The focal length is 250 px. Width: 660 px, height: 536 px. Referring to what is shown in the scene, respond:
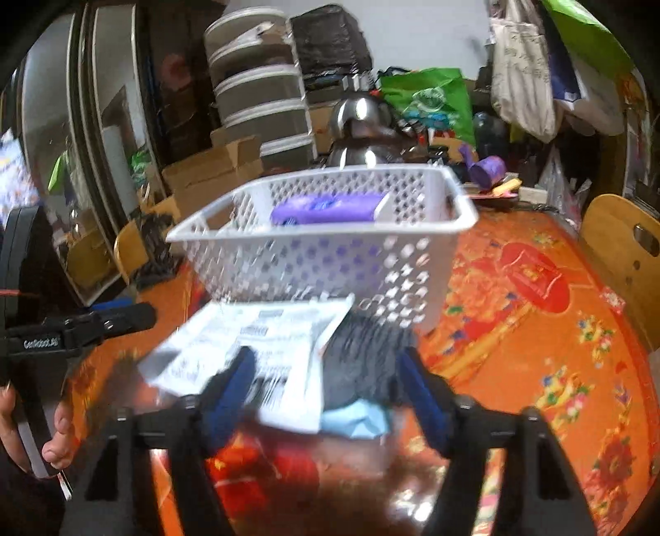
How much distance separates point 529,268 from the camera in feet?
0.907

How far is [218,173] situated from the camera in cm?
45.5

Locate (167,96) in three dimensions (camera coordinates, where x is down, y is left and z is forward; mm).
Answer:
(-807, 690, 703)

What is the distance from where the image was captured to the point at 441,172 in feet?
0.887

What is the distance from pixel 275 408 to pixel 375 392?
0.190ft

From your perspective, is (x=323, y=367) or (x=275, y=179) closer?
(x=323, y=367)

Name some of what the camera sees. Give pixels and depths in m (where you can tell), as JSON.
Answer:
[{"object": "white perforated basket", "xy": [330, 264], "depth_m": 0.188}, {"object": "purple tissue pack", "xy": [330, 208], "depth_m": 0.242}, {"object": "printed paper sheet", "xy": [256, 342]}, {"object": "light blue cloth", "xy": [355, 421], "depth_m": 0.140}]

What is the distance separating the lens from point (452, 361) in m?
0.202

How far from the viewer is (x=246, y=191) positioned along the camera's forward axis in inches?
14.33

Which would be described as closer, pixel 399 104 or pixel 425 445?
pixel 425 445

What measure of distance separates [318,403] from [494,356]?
0.177 metres

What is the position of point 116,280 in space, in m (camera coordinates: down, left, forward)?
(-0.011, 0.775, 0.694)

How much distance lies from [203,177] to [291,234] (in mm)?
422

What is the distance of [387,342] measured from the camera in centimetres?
16.3

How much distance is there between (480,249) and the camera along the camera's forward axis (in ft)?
1.098

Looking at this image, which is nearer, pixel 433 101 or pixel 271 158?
pixel 271 158

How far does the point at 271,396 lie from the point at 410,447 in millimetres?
112

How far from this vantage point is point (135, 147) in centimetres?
160.1
